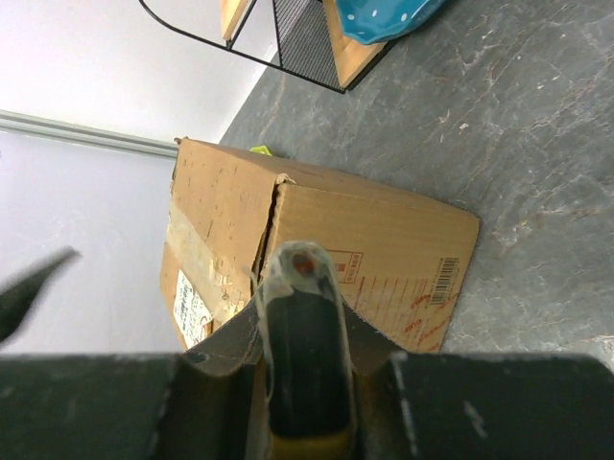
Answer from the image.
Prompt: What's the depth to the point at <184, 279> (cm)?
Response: That's 35.2 centimetres.

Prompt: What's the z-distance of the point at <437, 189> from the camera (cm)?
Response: About 34.3 centimetres.

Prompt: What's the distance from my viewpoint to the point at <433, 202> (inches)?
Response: Around 12.2 inches.

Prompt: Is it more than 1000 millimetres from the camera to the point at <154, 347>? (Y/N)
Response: N.

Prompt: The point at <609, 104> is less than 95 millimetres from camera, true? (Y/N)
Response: N.

